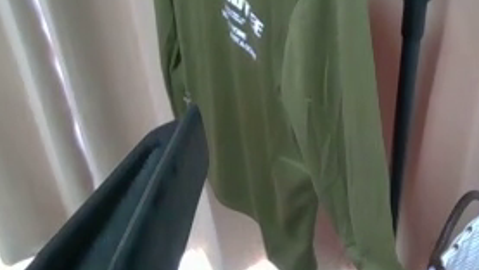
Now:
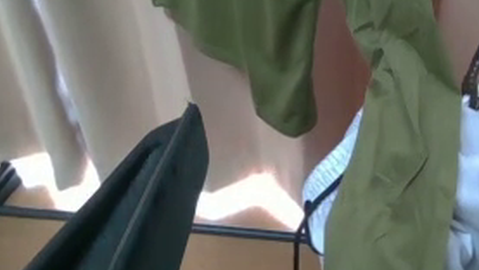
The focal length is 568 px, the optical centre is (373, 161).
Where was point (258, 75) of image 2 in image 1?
[270, 234]
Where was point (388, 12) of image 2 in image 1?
[367, 253]
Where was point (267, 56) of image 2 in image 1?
[277, 225]
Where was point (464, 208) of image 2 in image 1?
out of view
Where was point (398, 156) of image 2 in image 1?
out of view
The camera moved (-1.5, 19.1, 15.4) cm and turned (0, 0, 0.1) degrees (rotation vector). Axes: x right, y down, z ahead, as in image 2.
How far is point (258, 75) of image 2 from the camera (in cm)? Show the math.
In image 1: (270, 234)
Lens distortion: small
With the camera's turn undone = (270, 234) rotated by (0, 0, -0.1) degrees = (270, 234)
Disparity in y = 234 - 75 = 159 px
Pixels from centre = 234 - 161 = 73 px
Depth = (focal length × move down - pixels from centre × move ahead) / disparity = (568 × 19.1 - 73 × 15.4) / 159 = (10848.8 - 1124.2) / 159 = 9724.6 / 159 = 61.2 cm
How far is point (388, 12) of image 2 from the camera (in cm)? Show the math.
In image 1: (367, 253)
Lens distortion: small
With the camera's turn undone = (367, 253) rotated by (0, 0, -0.1) degrees = (367, 253)
Disparity in y = 253 - 12 = 241 px
Pixels from centre = 253 - 161 = 92 px
Depth = (focal length × move down - pixels from centre × move ahead) / disparity = (568 × 19.1 - 92 × 15.4) / 241 = (10848.8 - 1416.8) / 241 = 9432 / 241 = 39.1 cm
